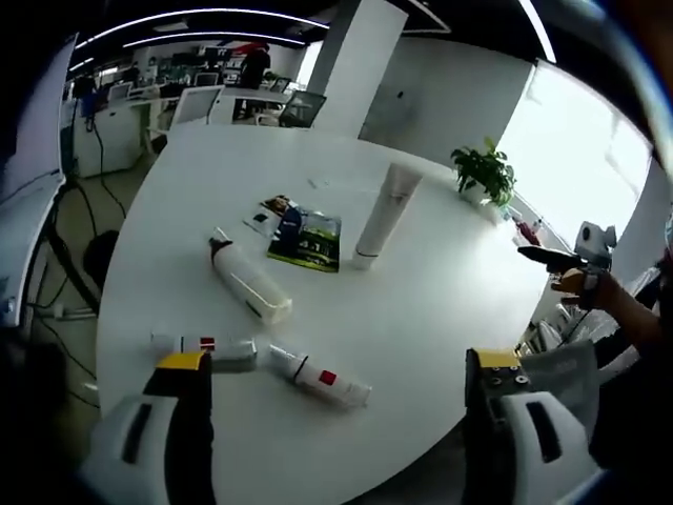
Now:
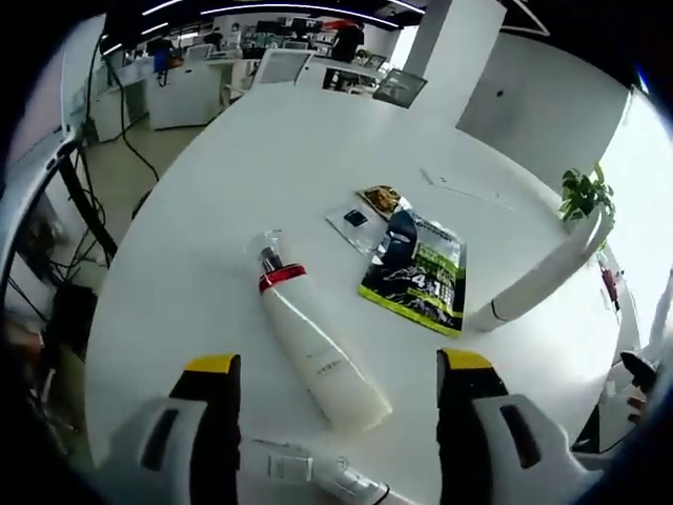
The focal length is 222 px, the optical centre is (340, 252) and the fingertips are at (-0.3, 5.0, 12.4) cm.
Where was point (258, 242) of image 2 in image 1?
[205, 236]
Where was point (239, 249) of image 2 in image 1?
[193, 245]
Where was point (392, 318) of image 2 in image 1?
[289, 266]
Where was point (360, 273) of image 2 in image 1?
[266, 246]
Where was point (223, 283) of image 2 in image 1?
[187, 264]
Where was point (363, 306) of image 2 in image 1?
[270, 262]
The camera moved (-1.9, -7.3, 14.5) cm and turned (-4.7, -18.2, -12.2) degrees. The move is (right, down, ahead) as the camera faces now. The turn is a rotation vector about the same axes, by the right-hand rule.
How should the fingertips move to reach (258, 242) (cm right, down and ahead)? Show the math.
Match in image 1: (205, 236)
Lens distortion: too large to triangulate
Depth ≈ 19.1 cm
Right of the camera ≈ -7.5 cm
Down from the camera ≈ -0.9 cm
From the fingertips = (right, down, depth) - fingertips = (-7.5, -0.9, 19.1) - (-0.3, 5.0, 12.4) = (-7.2, -5.9, 6.7) cm
Between the fingers? no
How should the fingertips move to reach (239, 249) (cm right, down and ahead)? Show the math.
Match in image 1: (193, 245)
Lens distortion: too large to triangulate
Depth ≈ 20.1 cm
Right of the camera ≈ -9.9 cm
Down from the camera ≈ -0.2 cm
From the fingertips = (right, down, depth) - fingertips = (-9.9, -0.2, 20.1) - (-0.3, 5.0, 12.4) = (-9.6, -5.2, 7.7) cm
Between the fingers? no
